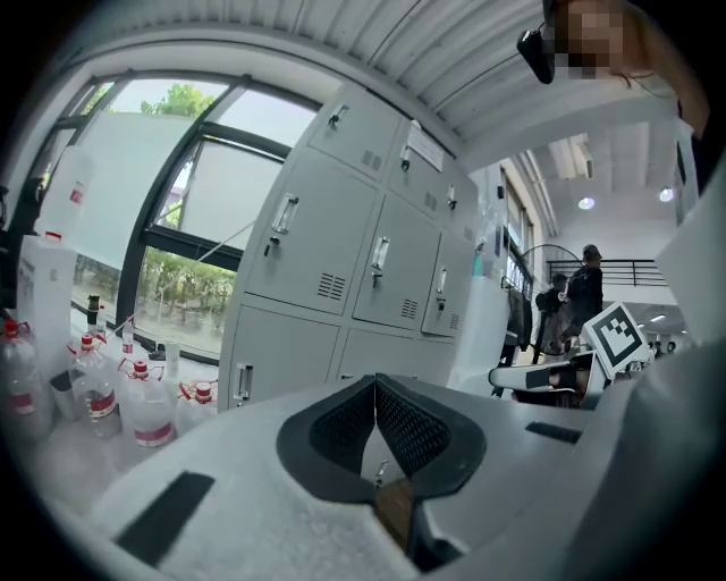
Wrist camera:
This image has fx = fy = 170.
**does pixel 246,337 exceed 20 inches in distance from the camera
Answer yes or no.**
no

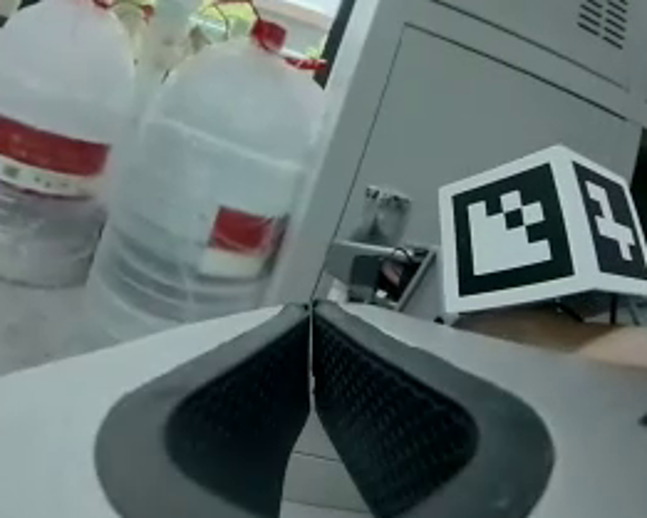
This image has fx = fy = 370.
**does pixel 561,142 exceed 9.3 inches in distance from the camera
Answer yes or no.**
yes

